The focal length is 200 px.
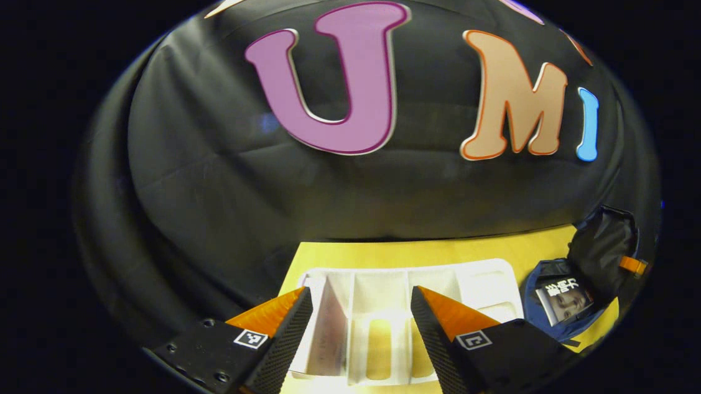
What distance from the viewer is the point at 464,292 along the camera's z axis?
0.767 ft

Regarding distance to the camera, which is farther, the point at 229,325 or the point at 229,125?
the point at 229,125

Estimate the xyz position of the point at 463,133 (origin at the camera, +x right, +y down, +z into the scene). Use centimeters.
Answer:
(19.8, -13.1, 29.6)

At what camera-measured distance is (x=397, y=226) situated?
47.8 centimetres

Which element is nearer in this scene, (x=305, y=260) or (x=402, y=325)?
(x=402, y=325)

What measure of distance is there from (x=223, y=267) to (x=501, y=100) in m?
0.80

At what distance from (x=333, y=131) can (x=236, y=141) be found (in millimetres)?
218

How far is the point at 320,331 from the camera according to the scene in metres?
0.20

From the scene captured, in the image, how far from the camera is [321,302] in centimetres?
22.8

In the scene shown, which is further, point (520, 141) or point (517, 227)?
point (517, 227)

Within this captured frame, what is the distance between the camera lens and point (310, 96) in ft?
0.94

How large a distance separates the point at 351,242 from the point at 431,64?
508 mm

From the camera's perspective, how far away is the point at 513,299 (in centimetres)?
18.3

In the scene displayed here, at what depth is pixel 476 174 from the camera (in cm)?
35.4

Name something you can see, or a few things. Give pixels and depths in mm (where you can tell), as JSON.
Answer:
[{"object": "blue schoolbag", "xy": [580, 291]}, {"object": "white bookshelf", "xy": [402, 316], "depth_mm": 325}, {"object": "yellow counter", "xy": [371, 251], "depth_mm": 513}]

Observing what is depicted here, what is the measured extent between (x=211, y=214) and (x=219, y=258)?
6.10 inches

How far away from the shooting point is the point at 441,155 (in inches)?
13.21

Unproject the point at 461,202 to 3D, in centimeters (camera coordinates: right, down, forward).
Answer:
(25.5, 1.1, 40.9)
